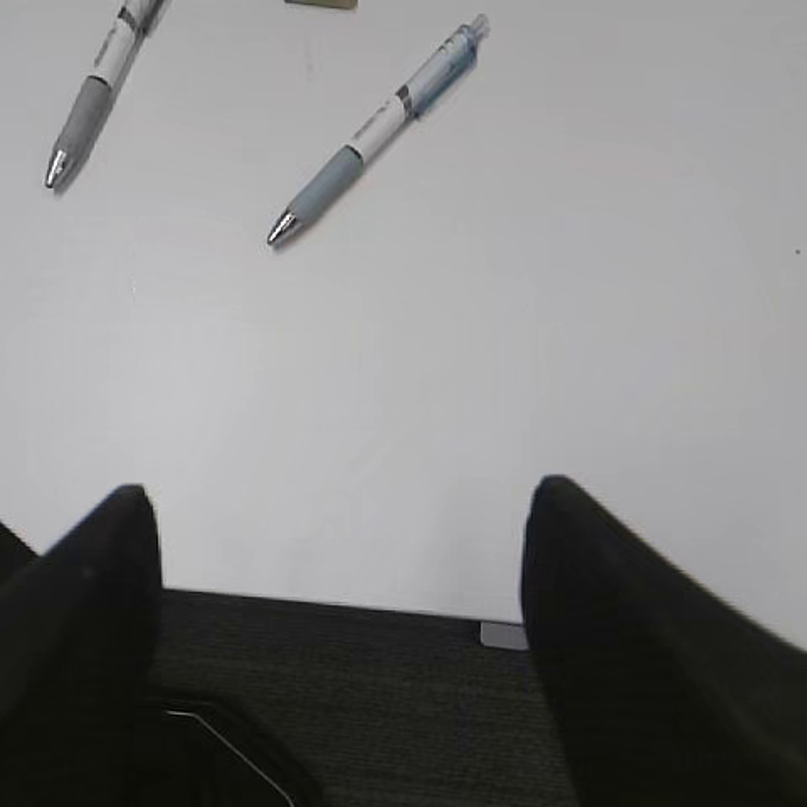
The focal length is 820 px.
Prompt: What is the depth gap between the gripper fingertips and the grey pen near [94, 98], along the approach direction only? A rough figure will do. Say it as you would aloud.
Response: twenty-eight centimetres

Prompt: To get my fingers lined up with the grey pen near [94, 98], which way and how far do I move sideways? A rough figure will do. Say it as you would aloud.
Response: ten centimetres to the left

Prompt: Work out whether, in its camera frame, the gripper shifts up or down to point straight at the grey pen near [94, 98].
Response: up

